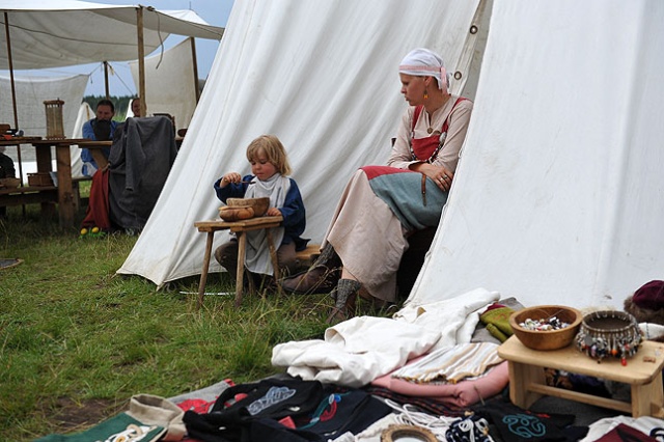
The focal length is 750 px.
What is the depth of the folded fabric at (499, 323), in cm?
283.0
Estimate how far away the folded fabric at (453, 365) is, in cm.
254.9
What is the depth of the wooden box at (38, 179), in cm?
679.3
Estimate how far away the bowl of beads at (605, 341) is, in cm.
215.8
